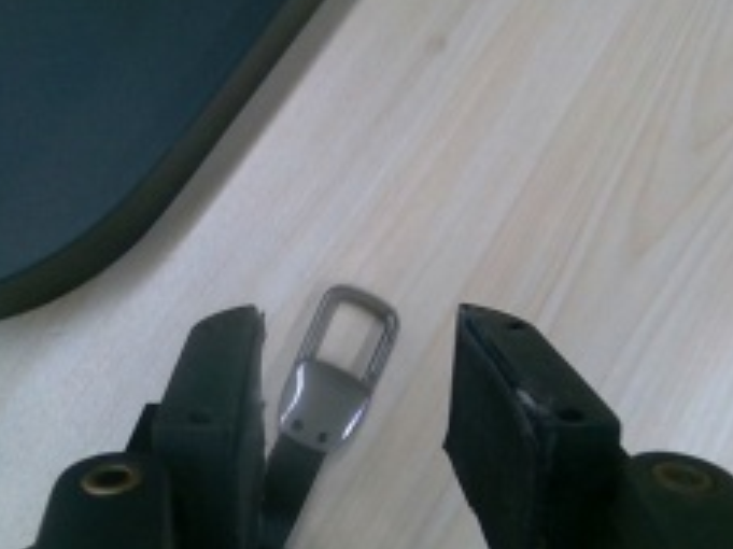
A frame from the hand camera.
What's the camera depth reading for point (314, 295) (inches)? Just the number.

7.3

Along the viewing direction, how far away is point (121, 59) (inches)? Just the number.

7.5

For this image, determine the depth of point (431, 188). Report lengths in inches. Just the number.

7.8

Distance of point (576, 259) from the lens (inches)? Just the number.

7.9

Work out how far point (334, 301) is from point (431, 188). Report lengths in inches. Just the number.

1.7

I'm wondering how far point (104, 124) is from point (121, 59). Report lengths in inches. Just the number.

0.8

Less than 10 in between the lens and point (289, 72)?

yes

